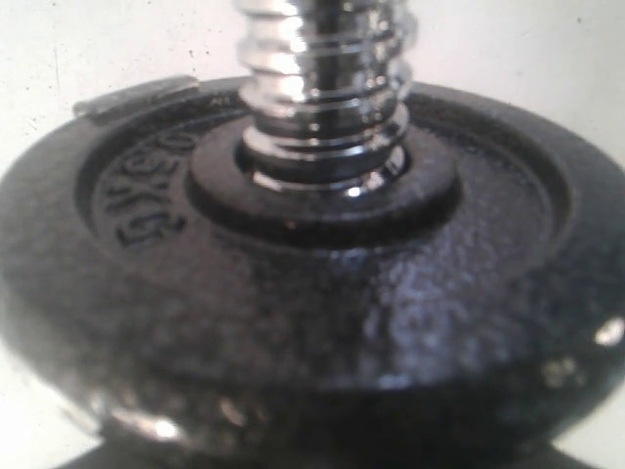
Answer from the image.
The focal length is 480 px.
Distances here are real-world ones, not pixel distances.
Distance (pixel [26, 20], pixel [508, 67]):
178 millimetres
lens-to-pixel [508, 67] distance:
183 millimetres
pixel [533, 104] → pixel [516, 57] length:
19 millimetres
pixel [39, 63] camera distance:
178 millimetres
